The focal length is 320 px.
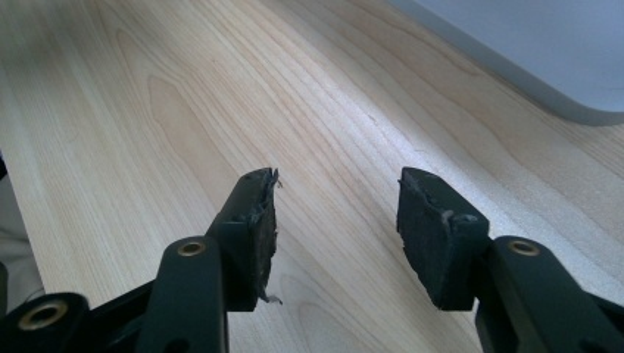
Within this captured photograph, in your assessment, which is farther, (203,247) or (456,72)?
(456,72)

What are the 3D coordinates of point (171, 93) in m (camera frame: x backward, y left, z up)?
(-0.202, 0.089, 0.052)

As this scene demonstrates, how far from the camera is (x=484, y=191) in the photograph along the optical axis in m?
0.13

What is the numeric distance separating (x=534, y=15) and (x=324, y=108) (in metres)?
0.10

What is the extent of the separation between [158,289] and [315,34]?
161mm

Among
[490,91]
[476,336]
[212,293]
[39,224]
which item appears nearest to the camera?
[212,293]

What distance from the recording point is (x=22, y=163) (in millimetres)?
227

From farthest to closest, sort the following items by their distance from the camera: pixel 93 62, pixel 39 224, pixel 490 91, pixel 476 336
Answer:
pixel 93 62
pixel 39 224
pixel 490 91
pixel 476 336

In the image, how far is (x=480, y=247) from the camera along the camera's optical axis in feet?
0.23

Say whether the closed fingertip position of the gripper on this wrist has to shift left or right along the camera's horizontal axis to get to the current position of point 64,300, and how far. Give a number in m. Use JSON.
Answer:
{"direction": "left", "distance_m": 0.053}

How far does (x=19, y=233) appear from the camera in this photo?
0.24m

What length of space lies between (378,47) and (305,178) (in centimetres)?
7.9

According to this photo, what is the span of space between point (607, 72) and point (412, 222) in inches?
4.21

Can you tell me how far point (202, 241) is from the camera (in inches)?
2.83

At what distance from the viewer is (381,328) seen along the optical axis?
5.17 inches

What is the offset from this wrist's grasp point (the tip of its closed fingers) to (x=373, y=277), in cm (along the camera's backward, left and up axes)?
(-2.5, -1.8, -3.7)

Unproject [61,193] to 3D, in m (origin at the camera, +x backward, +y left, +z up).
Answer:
(-0.208, 0.164, -0.011)

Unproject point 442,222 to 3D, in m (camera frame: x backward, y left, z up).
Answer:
(-0.072, -0.030, -0.011)

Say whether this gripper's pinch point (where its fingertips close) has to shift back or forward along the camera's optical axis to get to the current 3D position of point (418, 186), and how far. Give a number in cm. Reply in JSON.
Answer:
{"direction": "back", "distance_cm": 2.5}

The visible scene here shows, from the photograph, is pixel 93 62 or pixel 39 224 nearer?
pixel 39 224

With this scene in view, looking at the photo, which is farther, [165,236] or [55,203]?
[55,203]

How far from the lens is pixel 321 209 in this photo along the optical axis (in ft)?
0.50

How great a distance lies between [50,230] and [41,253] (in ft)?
0.05

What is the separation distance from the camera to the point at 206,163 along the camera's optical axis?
17.9 cm

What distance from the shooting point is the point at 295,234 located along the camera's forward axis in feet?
0.50

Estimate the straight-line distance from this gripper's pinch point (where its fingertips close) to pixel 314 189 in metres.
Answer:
0.04

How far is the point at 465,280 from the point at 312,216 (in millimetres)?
87
